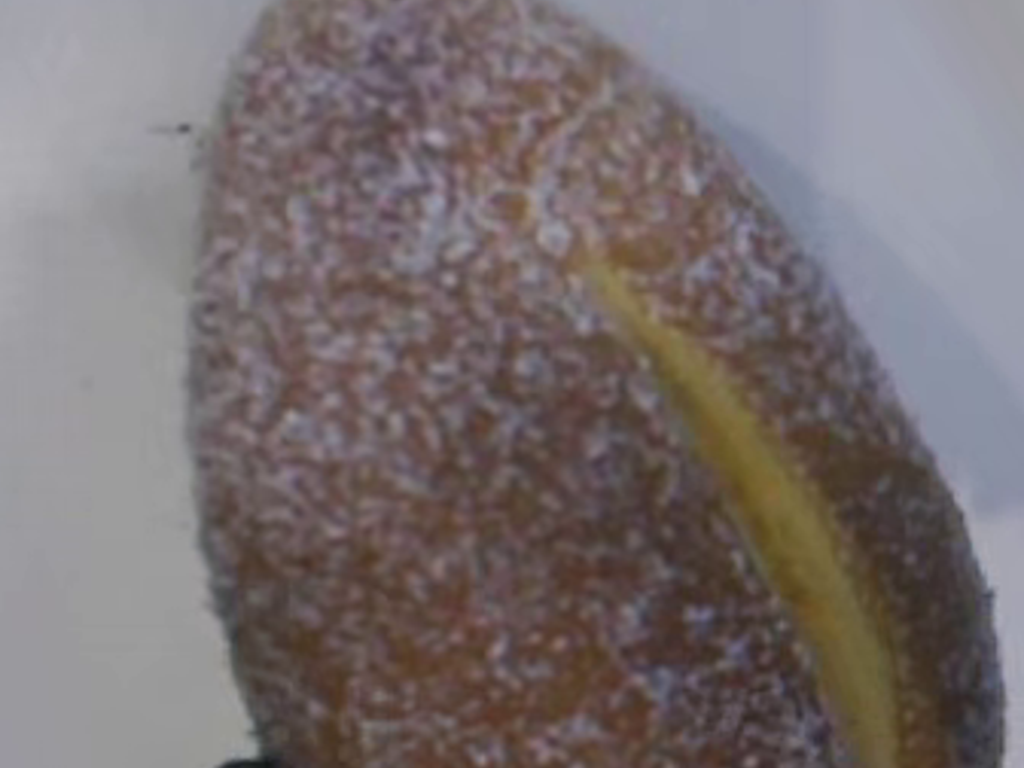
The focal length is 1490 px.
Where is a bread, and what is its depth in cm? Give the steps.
Position in the image: (586, 525)
Edges: (248, 703), (859, 336)
Span in the image = √((859 - 248)² + (703 - 336)²) = 713 px
Actual span ≈ 5.7 cm
Depth = focal length · actual span / span in the image = 1490 · 5.7 / 713 = 11.9 cm
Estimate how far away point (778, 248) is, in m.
0.121
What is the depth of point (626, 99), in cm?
12.4
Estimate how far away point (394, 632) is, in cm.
11.0
